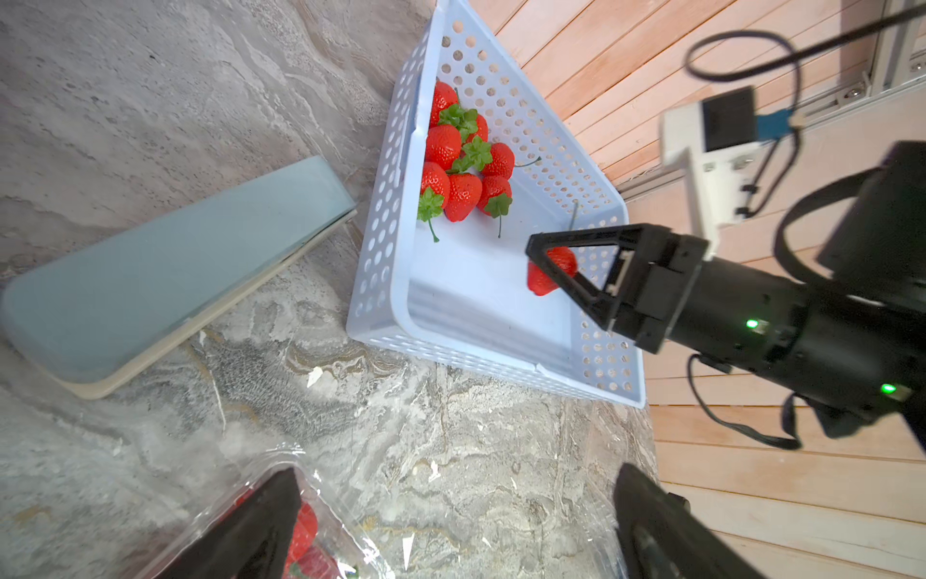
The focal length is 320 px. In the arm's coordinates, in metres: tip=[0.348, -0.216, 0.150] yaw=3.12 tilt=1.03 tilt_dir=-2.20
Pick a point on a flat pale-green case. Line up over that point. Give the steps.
Flat pale-green case: at (174, 271)
Spot straight below the gripper: (295, 444)
Error right in the image ≈ -0.071 m
Error up in the image ≈ 0.063 m
Image right, in the arm's axes = (cos(yaw), sin(yaw)) = (cos(3.12), sin(3.12)) = (-1.000, 0.022)
Image up, in the arm's axes = (-sin(yaw), cos(yaw)) = (-0.022, -1.000)
Move = error right * image right + error up * image up = -0.071 * (-1.000, 0.022) + 0.063 * (-0.022, -1.000) = (0.070, -0.065) m
New position = tip + move = (0.348, -0.216) + (0.070, -0.065) = (0.418, -0.281) m
Distance to move = sqrt(0.070^2 + (-0.065)^2) = 0.096 m
Lined up before the move (within 0.02 m)? 0.096 >= 0.02, so no
